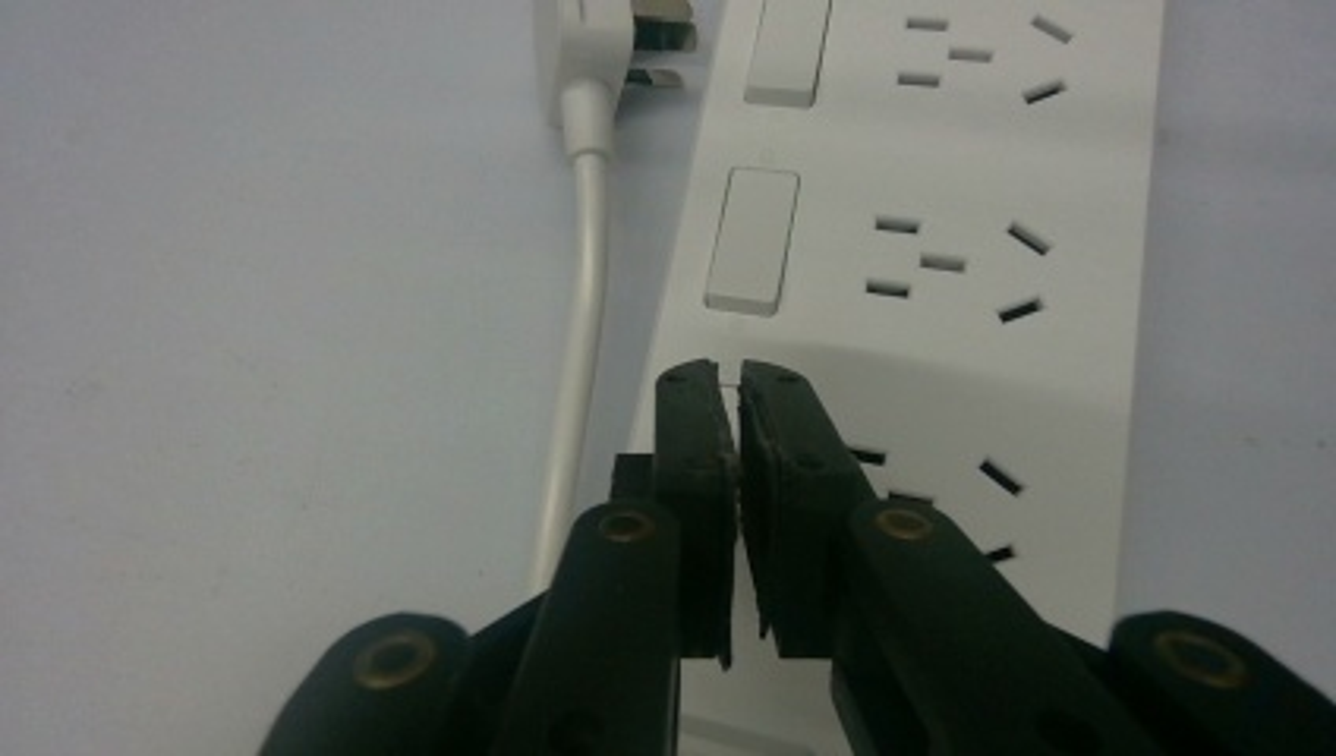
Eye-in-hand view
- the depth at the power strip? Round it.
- 12 cm or so.
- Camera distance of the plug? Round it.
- 14 cm or so.
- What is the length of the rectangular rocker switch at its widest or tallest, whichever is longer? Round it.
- It's 3 cm long.
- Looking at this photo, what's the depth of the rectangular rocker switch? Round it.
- Roughly 13 cm.
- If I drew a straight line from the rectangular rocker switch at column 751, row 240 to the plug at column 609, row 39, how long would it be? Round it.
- Looks like 5 cm.
